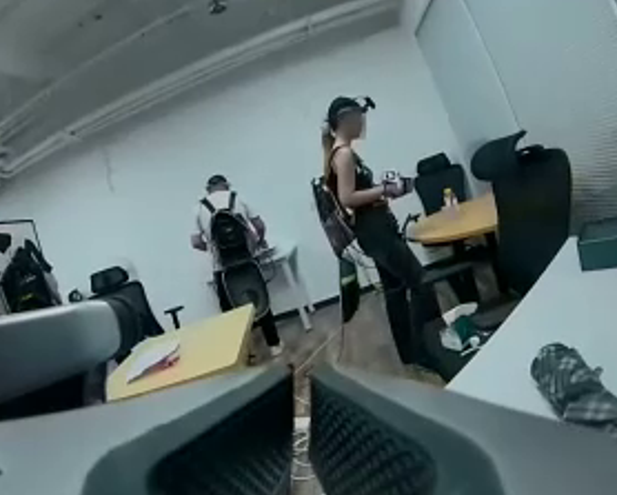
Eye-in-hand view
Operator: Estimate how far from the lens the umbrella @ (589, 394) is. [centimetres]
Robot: The z-distance from the camera to the umbrella @ (589, 394) is 29.4 centimetres.
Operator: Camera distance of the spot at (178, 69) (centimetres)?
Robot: Relative to the camera, the spot at (178, 69) sits at a depth of 268.2 centimetres.
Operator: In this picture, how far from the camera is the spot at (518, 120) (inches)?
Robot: The range from the camera to the spot at (518, 120) is 72.2 inches.
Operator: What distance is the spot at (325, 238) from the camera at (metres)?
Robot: In this image, the depth of the spot at (325, 238) is roughly 3.260 metres.
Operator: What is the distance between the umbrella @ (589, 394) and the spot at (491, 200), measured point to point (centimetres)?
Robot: Going straight from the umbrella @ (589, 394) to the spot at (491, 200) covers 180.3 centimetres.
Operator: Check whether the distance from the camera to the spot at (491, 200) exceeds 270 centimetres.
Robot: nope
